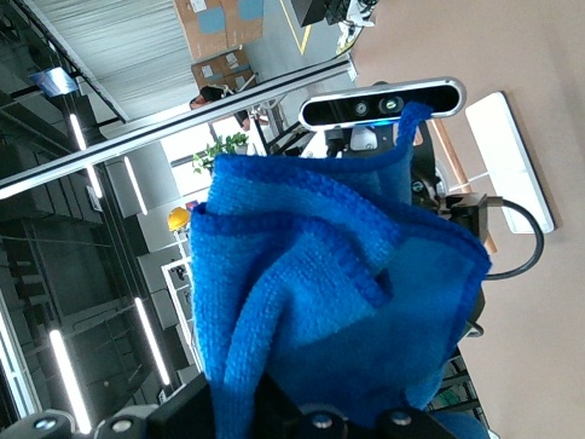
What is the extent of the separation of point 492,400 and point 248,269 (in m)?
1.255

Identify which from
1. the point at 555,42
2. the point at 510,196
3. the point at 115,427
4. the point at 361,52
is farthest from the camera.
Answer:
the point at 361,52

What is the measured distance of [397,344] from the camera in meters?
0.142

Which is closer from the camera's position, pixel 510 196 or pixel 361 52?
pixel 510 196

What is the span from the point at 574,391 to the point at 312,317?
2.999ft

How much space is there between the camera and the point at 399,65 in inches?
40.46

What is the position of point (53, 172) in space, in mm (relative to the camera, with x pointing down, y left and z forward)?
(-147, 747, 1417)

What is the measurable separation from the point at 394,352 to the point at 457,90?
0.195 m

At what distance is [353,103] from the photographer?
0.305 metres

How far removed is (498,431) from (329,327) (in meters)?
1.315

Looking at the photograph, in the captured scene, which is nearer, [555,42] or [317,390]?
[317,390]

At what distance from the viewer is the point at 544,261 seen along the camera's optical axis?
0.801 m

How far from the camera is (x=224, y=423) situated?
0.124m

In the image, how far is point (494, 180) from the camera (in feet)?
2.736

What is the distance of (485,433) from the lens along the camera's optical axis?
153 millimetres

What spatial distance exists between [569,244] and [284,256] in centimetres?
73.1

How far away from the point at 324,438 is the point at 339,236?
0.161ft

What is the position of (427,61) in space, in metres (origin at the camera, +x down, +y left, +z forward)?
(-0.307, -0.260, 0.914)

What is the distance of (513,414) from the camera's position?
1.110 meters

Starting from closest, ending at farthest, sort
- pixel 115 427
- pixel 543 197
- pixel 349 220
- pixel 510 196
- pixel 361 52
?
pixel 115 427
pixel 349 220
pixel 543 197
pixel 510 196
pixel 361 52

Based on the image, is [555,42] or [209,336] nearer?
[209,336]

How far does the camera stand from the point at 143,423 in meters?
0.104

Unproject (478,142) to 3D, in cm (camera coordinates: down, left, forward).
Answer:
(-13.7, -32.6, 83.9)
